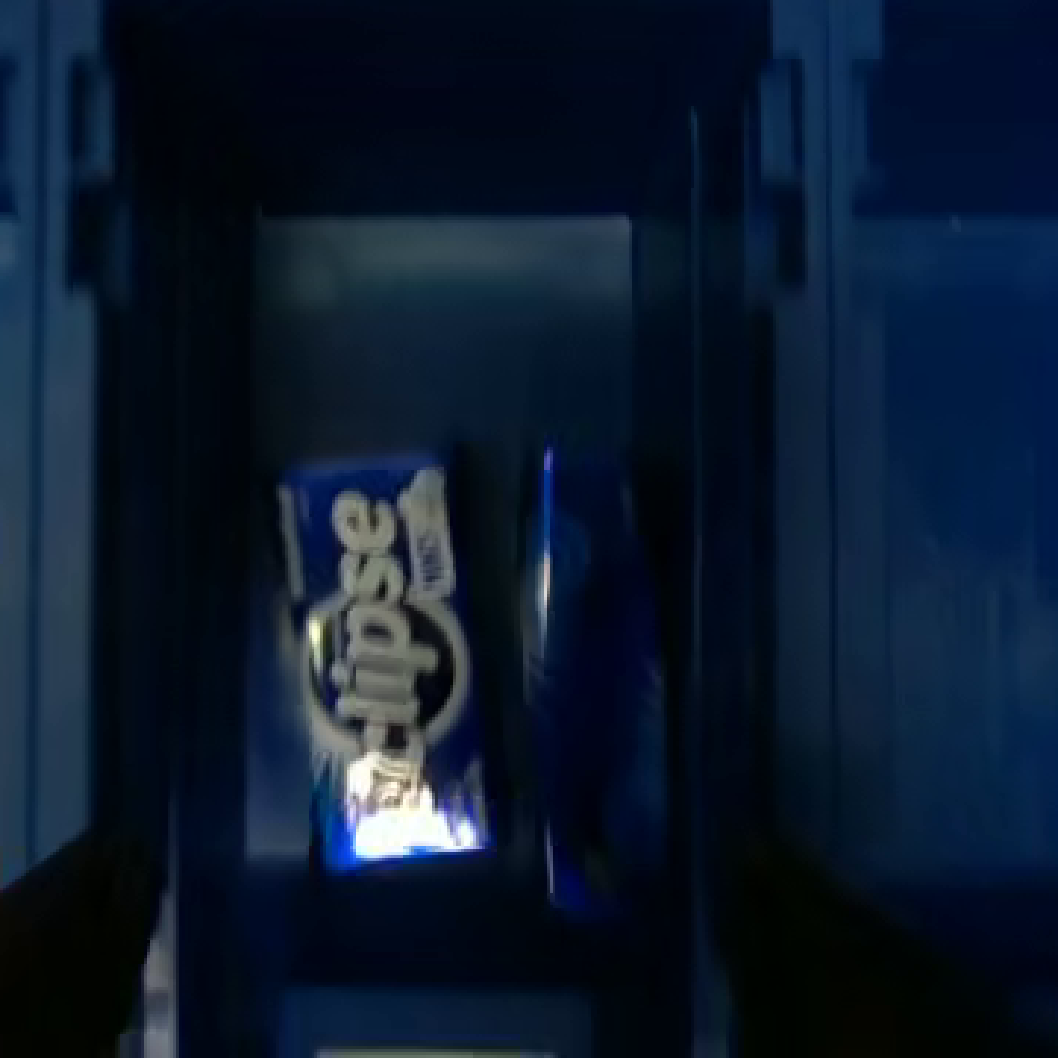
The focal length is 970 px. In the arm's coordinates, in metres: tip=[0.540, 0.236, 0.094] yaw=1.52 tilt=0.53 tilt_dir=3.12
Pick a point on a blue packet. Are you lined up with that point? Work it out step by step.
Blue packet: pixel (386, 686)
Spot straight below the gripper: (455, 721)
Gap right in the image ≈ -0.012 m
Gap up in the image ≈ 0.006 m
Image right, in the arm's axes = (cos(yaw), sin(yaw)) = (cos(1.52), sin(1.52)) = (0.051, 0.999)
Image up, in the arm's axes = (-sin(yaw), cos(yaw)) = (-0.999, 0.051)
Move = gap right × image right + gap up × image up = -0.012 × (0.051, 0.999) + 0.006 × (-0.999, 0.051) = (-0.007, -0.012) m
New position = tip + move = (0.540, 0.236) + (-0.007, -0.012) = (0.533, 0.224) m
Distance to move = √((-0.007)² + (-0.012)²) = 0.014 m
Lined up (within 0.02 m)? 0.014 < 0.02, so yes
